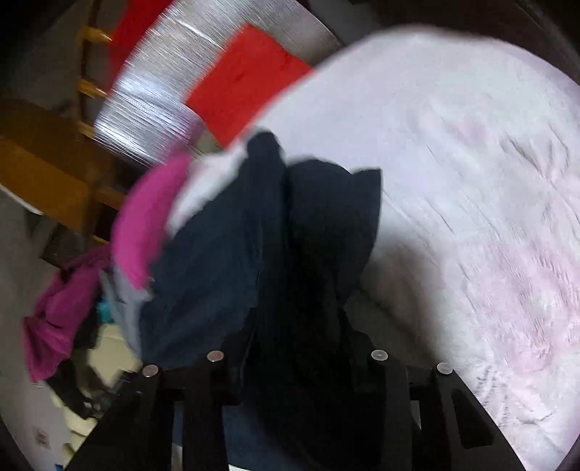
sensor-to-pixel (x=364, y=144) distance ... 179 mm.
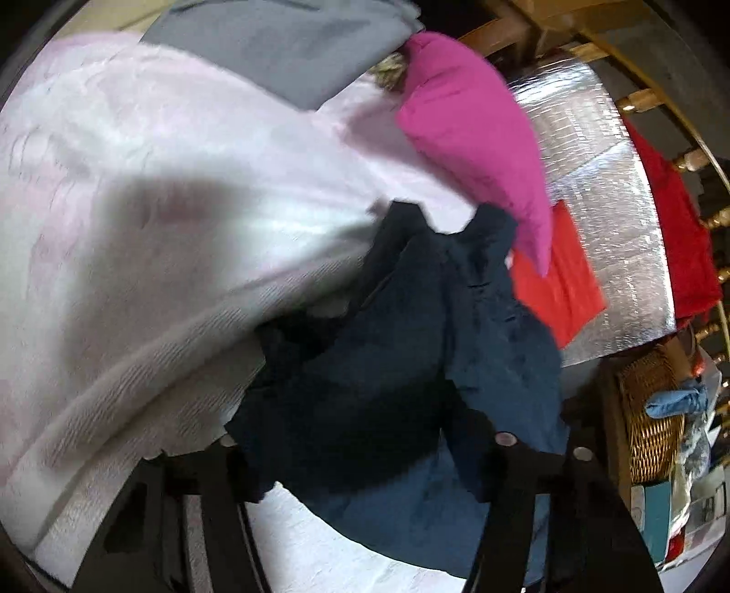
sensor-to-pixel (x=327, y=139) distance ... 262 mm.
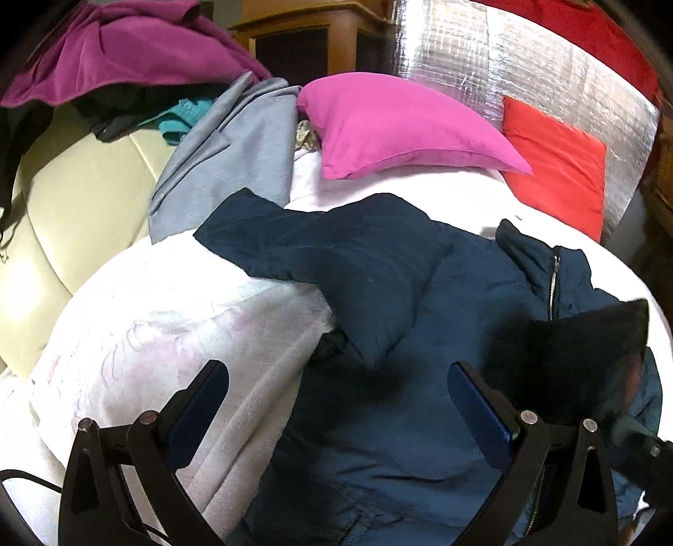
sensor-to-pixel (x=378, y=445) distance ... 153 mm.
